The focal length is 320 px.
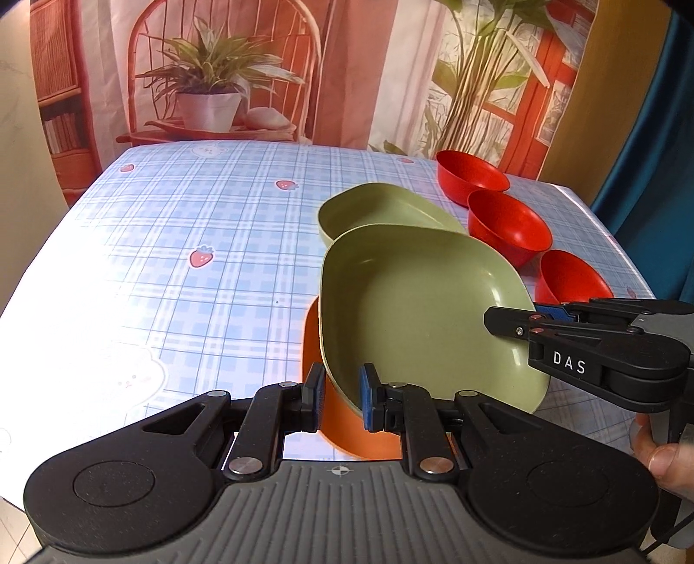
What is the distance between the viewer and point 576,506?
1.47 inches

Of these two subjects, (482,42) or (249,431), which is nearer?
(249,431)

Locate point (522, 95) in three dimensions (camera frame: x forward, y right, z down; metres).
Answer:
(0.493, 0.371, -0.401)

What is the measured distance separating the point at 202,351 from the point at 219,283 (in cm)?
7.3

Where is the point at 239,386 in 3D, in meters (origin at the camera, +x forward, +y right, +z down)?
(0.229, -0.076, 0.071)

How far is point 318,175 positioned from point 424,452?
0.430 meters

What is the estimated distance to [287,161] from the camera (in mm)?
459

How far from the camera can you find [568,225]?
1.565ft

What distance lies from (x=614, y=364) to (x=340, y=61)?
0.614m

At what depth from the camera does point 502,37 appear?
0.408m

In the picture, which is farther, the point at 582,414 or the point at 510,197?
the point at 510,197

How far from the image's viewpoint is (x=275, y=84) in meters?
0.522

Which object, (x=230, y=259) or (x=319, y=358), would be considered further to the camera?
(x=230, y=259)

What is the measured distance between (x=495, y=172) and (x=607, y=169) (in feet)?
1.692

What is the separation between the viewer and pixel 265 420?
0.077 m

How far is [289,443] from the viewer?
0.206m

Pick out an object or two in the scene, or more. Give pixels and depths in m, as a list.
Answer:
- orange dish (342,429): 0.207 m
- table (182,243): 0.317 m

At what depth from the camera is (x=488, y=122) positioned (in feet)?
1.815
